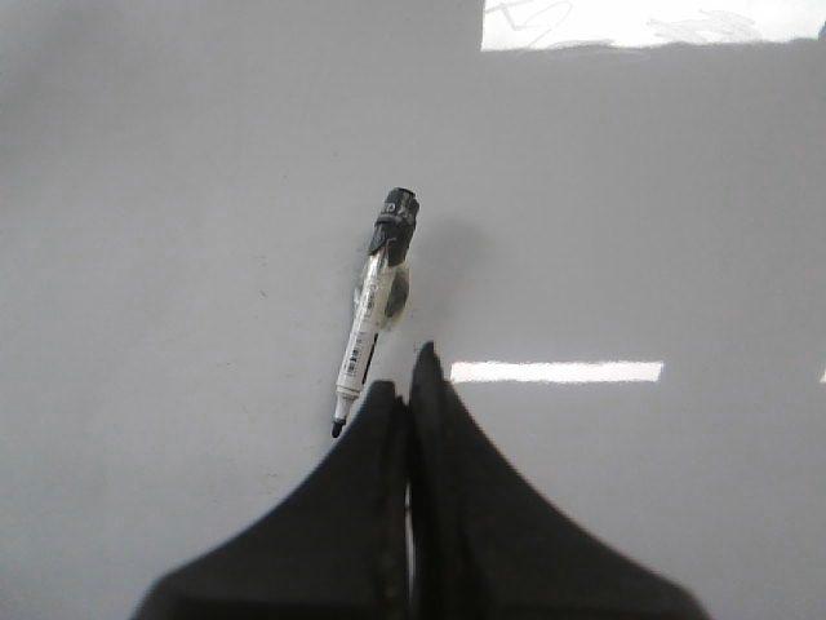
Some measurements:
Prompt: Between the marker and the whiteboard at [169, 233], which lies closer to the gripper fingers?
Options: the whiteboard | the marker
Response: the marker

